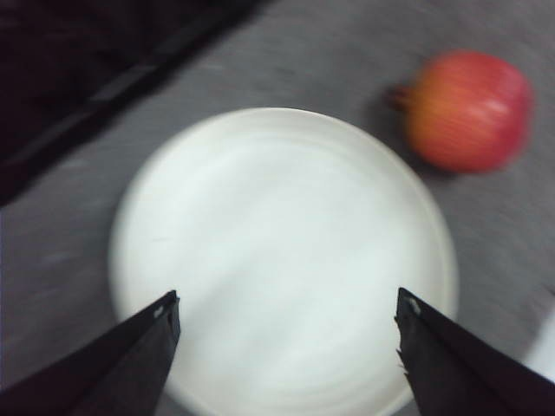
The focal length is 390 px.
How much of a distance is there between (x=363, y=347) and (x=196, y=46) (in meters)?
0.25

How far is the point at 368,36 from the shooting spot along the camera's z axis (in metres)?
0.34

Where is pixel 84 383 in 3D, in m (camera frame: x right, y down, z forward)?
(-0.039, 0.034, 0.076)

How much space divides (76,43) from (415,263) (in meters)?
0.26

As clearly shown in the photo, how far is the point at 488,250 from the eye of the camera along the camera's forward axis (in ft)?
0.95

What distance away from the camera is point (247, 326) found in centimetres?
25.1

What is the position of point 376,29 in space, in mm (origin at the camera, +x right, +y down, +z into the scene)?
(77, -156, 345)

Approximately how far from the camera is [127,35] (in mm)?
264

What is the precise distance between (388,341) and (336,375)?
0.134 feet

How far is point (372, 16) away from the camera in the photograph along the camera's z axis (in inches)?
13.72

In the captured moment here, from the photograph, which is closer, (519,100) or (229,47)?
(519,100)

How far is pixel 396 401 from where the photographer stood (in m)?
0.23

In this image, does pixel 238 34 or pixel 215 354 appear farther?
pixel 238 34

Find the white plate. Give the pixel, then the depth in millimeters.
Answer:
(277,251), 268 millimeters

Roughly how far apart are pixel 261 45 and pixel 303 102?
0.06 m

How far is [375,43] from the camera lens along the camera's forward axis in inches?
13.37

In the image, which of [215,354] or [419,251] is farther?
[419,251]

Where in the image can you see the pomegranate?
(468, 108)

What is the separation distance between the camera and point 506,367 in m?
0.08
